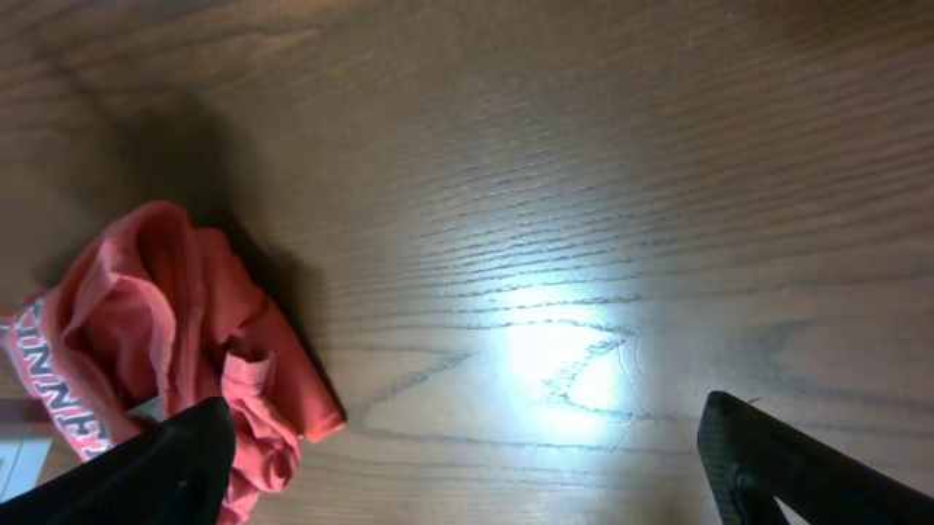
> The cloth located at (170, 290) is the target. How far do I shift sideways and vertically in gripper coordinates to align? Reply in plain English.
Aligning the claw with the cloth located at (170, 290) in gripper coordinates takes 0.157 m to the left and 0.048 m down.
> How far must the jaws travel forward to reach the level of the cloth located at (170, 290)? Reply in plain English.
Along the tool axis, the cloth located at (170, 290) sits beyond the tool tip by 0.148 m.
